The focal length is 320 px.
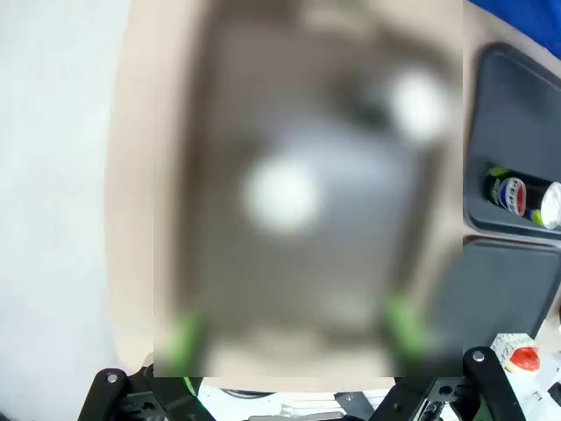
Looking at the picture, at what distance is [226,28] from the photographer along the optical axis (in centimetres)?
27.6

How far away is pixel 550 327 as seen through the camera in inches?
20.01

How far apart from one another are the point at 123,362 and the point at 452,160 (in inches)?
20.87

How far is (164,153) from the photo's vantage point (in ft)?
1.023

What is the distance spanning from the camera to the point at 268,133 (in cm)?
31.6

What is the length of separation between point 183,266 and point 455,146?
0.357 m

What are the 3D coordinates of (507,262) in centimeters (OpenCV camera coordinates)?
(35.0, 5.7, 41.7)

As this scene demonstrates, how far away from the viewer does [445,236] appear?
38.4cm

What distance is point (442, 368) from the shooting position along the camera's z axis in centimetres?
8.7

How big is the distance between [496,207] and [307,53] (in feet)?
1.075

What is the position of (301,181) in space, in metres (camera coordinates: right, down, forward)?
(0.016, -0.049, 0.336)

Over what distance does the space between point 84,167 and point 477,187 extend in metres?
0.487

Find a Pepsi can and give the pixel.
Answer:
(525, 196)

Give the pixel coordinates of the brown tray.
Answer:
(307, 264)

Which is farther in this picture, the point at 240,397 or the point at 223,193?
the point at 240,397

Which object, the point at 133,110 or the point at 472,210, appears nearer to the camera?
the point at 133,110

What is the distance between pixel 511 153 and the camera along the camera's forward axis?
358 mm

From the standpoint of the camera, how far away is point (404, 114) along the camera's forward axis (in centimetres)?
32.6

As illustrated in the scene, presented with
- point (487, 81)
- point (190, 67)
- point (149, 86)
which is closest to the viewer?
point (190, 67)
